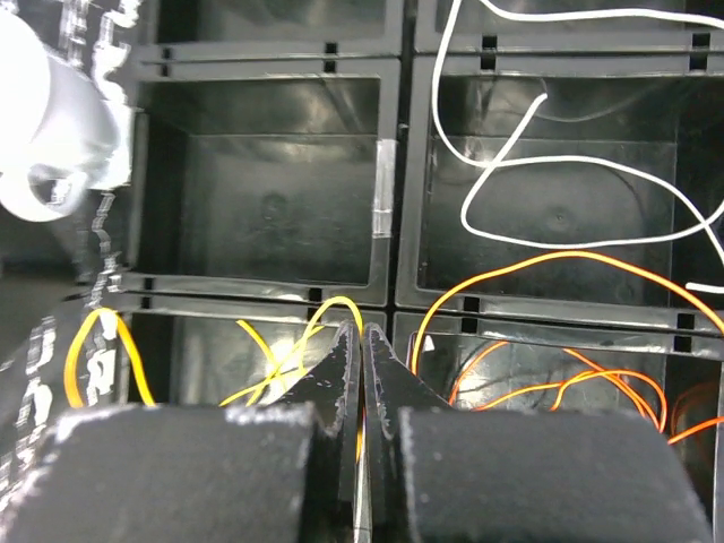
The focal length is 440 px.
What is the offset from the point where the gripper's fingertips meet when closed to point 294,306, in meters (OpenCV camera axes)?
(-0.033, -0.005, 0.063)

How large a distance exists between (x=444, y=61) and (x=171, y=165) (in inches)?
7.36

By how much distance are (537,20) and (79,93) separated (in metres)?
0.277

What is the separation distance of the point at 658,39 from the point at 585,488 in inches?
9.08

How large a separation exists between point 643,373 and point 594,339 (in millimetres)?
95

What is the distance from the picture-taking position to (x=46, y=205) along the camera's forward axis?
24.7 cm

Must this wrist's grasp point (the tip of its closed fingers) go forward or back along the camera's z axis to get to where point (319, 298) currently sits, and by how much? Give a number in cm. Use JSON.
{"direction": "forward", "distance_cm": 6.1}

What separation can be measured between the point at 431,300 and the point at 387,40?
0.126m

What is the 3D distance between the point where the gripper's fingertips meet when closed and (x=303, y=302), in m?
0.069

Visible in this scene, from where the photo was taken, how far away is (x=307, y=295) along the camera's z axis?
211 mm

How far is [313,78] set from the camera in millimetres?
217

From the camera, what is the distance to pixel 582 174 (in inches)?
10.53

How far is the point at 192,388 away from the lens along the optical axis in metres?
0.299

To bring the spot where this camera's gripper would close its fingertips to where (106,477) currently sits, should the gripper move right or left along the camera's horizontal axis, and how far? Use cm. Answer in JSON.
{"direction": "left", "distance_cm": 1.6}

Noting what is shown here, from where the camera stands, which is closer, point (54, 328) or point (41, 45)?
point (41, 45)

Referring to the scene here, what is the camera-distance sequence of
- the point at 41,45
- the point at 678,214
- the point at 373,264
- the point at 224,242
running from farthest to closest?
the point at 224,242 > the point at 678,214 > the point at 41,45 > the point at 373,264

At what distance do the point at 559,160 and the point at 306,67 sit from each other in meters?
0.160

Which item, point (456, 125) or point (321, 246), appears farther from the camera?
point (321, 246)

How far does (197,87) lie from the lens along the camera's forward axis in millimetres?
236

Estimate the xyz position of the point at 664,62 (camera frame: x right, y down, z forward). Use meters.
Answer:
(0.131, -0.094, 0.192)

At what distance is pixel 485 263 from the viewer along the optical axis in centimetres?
27.4

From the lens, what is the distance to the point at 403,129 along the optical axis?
0.692ft

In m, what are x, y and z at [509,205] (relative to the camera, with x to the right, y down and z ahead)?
(0.089, -0.044, 0.274)

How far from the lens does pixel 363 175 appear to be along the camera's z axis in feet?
0.946

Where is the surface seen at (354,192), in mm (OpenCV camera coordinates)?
(-8, -54, 289)

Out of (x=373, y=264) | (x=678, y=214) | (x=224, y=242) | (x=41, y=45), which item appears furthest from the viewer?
(x=224, y=242)
